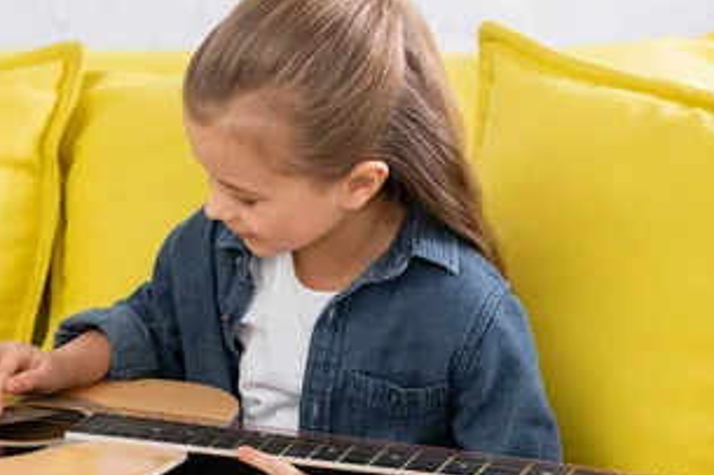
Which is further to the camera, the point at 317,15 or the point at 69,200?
the point at 69,200

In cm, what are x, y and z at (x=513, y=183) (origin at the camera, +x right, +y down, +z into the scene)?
(16, -6, 168)

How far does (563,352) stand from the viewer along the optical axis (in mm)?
1617

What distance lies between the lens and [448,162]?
1.51 meters

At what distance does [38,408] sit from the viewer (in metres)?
1.57

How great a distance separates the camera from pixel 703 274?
1.56 metres

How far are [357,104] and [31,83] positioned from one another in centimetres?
63

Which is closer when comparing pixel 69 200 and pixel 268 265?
pixel 268 265

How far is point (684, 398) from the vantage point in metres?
1.56

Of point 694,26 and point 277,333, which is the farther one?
point 694,26

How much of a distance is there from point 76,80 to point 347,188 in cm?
60

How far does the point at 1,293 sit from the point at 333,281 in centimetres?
52

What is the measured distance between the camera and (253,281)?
1.60 meters

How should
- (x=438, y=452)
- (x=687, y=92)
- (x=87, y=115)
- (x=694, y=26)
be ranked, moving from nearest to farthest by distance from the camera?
(x=438, y=452)
(x=687, y=92)
(x=87, y=115)
(x=694, y=26)

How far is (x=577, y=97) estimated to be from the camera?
67.0 inches

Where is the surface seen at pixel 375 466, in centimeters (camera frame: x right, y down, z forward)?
(2, 19, 136)

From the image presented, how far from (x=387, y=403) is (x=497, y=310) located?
13cm

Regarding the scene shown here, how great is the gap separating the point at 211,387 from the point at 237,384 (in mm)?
29

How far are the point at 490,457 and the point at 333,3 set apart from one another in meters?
0.42

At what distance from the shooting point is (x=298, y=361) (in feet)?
5.10

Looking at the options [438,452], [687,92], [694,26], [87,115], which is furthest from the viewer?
[694,26]

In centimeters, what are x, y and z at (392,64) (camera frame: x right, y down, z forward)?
(3, -15, 145)

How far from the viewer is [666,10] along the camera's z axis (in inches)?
99.0
